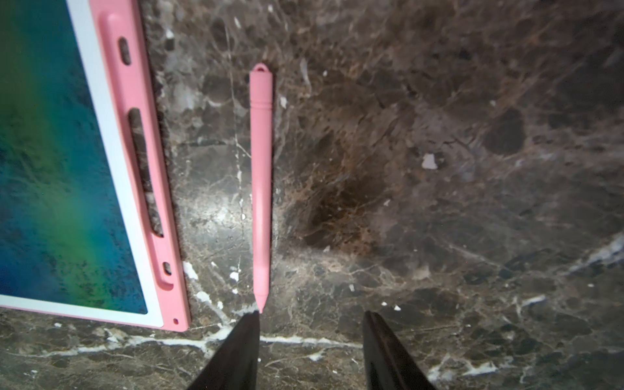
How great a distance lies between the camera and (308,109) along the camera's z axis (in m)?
0.091

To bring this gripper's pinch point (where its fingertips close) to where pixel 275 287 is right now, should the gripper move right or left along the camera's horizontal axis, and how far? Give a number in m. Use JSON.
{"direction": "left", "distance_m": 0.020}

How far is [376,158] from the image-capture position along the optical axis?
0.096 meters

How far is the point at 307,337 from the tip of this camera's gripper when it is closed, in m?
0.053

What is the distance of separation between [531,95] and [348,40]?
0.237 feet

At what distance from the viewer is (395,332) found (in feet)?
0.429

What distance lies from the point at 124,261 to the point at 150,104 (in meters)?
0.085

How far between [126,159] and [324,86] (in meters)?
0.094

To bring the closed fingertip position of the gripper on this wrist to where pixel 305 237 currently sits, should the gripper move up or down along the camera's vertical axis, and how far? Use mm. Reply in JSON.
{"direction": "up", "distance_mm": 32}

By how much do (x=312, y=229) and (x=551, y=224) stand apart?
110mm

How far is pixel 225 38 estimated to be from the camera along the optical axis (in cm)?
8.4

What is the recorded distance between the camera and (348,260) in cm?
11.6

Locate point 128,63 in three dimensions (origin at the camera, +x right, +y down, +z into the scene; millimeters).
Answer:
(-73, -51, 89)

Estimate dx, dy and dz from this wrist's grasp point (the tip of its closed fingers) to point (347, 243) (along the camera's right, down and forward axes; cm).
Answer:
(1.9, -2.9, 1.7)

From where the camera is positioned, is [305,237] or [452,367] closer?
[305,237]

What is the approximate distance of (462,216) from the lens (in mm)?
102

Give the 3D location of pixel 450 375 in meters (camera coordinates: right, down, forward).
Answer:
(0.091, 0.106, 0.140)

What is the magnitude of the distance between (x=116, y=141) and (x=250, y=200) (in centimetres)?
6.3

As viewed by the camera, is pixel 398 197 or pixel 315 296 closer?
pixel 398 197

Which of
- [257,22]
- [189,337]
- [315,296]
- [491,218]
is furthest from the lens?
[189,337]

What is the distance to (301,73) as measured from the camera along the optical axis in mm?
86

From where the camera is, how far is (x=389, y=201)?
102 mm

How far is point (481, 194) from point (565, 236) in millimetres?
47

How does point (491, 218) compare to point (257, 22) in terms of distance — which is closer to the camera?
point (257, 22)

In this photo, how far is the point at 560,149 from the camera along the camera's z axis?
0.291 ft

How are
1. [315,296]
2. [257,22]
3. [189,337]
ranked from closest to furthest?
[257,22]
[315,296]
[189,337]

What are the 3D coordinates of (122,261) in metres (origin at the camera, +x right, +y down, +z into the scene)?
(-0.105, 0.033, 0.123)
